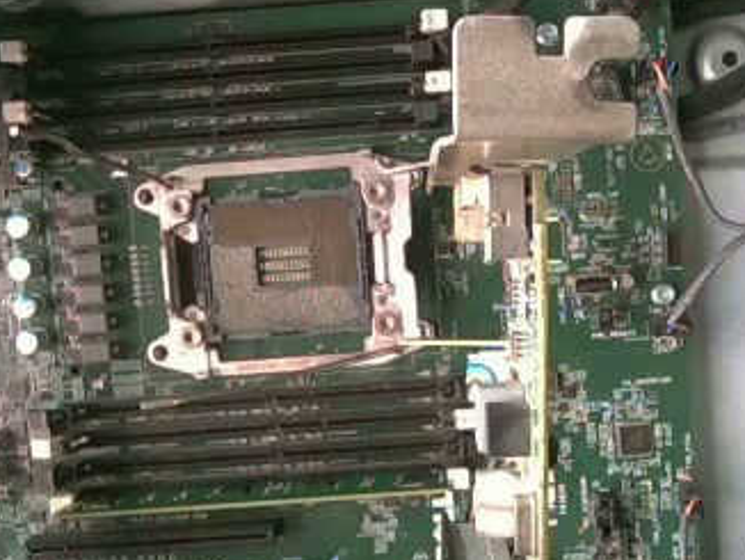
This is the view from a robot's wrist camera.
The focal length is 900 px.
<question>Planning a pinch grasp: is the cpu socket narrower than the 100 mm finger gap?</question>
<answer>yes</answer>
